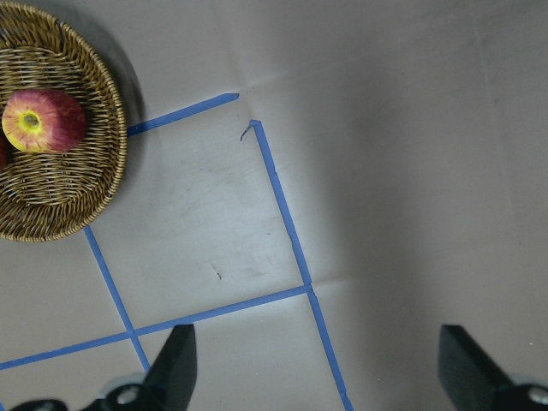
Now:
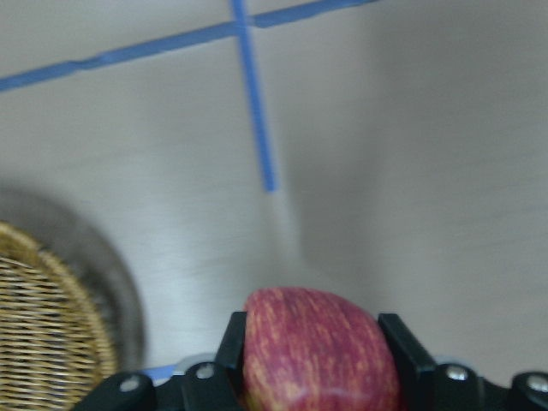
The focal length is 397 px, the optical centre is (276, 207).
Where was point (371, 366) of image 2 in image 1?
moved
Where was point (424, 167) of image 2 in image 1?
out of view
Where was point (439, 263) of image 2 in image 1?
[329, 12]
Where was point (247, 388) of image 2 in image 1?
moved
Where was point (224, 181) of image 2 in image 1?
out of view
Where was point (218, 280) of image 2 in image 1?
[180, 47]
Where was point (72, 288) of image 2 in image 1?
[81, 45]
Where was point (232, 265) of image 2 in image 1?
[187, 34]
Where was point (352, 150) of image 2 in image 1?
out of view
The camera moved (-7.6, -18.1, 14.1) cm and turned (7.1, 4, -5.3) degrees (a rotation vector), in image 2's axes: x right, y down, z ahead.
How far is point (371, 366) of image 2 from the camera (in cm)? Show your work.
Match in image 1: it moved, so can't triangulate
Depth by eye ~ 12.3 cm
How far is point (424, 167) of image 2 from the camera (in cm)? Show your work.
Match in image 1: out of view, so can't triangulate
Depth by eye ~ 27.9 cm
